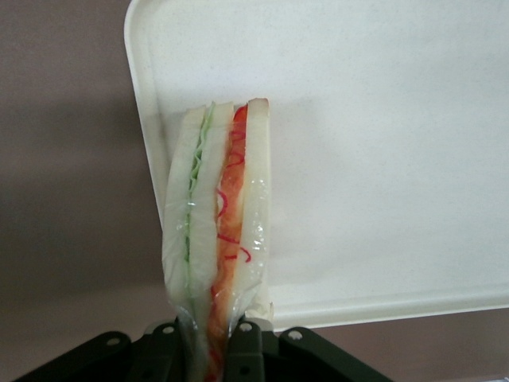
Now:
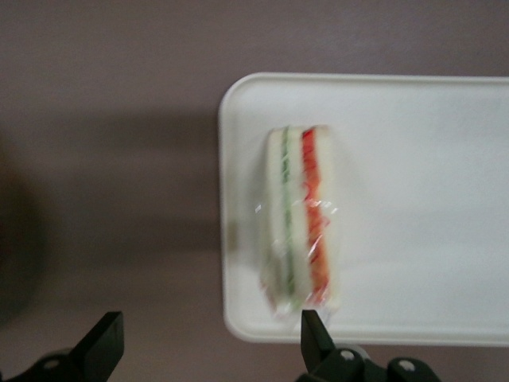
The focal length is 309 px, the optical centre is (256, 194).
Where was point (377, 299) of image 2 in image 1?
[362, 271]
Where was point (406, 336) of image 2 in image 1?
[399, 309]
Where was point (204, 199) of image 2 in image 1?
[129, 168]
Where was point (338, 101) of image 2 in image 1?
[288, 15]
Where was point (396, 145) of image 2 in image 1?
[370, 71]
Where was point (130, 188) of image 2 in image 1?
[25, 163]
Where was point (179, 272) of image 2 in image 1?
[114, 266]
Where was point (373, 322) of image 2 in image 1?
[359, 298]
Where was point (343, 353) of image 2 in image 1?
on the gripper
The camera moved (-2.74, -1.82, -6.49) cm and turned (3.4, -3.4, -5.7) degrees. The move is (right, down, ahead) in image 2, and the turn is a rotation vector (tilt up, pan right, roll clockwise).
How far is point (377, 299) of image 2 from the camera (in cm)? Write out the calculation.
Match in image 1: (362, 271)
Lens distortion: small
With the camera's turn undone = (362, 271) rotated by (-3.4, 3.4, 5.7) degrees = (376, 304)
Disparity in y = 304 - 299 = 5 px, too small to triangulate
Depth ≈ 32.3 cm
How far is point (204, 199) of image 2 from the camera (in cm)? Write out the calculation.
Match in image 1: (129, 168)
Lens distortion: small
With the camera's turn undone = (129, 168) rotated by (-3.4, 3.4, 5.7) degrees = (153, 175)
Disparity in x = 153 - 204 = -51 px
Pixels from centre = 153 - 256 = -103 px
Depth = (focal length * move right - pixels from centre * move ahead) / disparity = (309 * (-2.74) - (-103) * (-6.49)) / (-51) = (-846.66 - 668.47) / (-51) = -1515.13 / (-51) = 29.7 cm
